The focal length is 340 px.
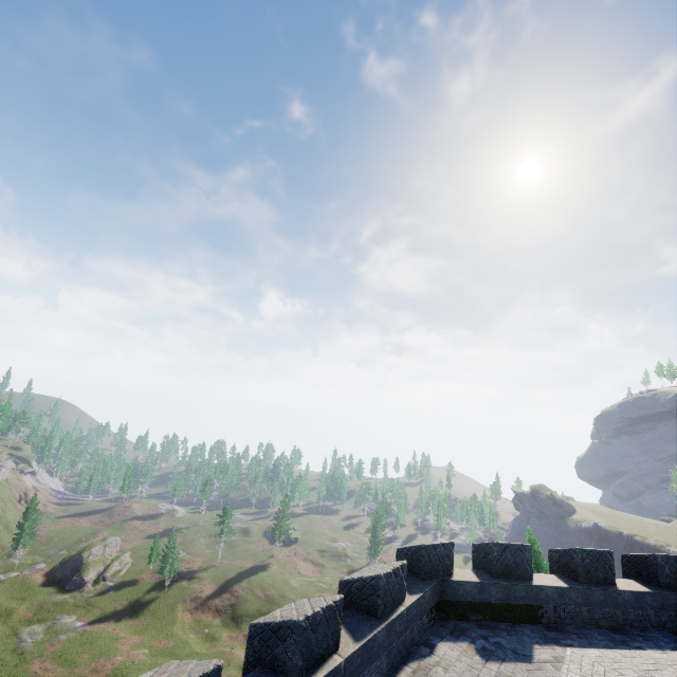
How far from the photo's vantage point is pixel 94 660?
4359cm

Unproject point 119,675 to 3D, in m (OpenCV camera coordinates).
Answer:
(-26.87, 41.24, 41.44)

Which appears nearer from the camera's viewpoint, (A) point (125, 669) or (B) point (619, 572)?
(A) point (125, 669)

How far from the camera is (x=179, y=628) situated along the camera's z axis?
55219 millimetres

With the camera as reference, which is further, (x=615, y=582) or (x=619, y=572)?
(x=619, y=572)

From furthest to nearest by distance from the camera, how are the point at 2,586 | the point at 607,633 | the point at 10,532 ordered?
the point at 10,532
the point at 2,586
the point at 607,633

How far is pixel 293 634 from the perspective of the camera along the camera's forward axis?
5.82 metres

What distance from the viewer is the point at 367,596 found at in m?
8.06

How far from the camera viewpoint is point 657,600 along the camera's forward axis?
11.0 meters

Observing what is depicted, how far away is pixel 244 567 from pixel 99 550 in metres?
28.8

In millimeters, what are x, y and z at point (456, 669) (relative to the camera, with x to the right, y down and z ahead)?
(2782, 7797, 7984)

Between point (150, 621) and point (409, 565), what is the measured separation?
67.6m

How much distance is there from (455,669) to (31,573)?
3336 inches

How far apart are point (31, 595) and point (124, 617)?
52.6 ft

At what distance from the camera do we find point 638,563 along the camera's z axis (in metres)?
12.2

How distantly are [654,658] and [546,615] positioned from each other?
3.39m

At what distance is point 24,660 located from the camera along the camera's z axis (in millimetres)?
42344

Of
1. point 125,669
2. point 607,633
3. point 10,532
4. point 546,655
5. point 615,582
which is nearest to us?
point 546,655

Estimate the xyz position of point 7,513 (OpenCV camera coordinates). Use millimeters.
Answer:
(-75256, 39856, 77062)

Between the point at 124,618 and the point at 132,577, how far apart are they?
40.0 feet

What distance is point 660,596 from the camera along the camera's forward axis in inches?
435

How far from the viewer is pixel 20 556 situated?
209 feet

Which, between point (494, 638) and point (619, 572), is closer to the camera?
point (494, 638)
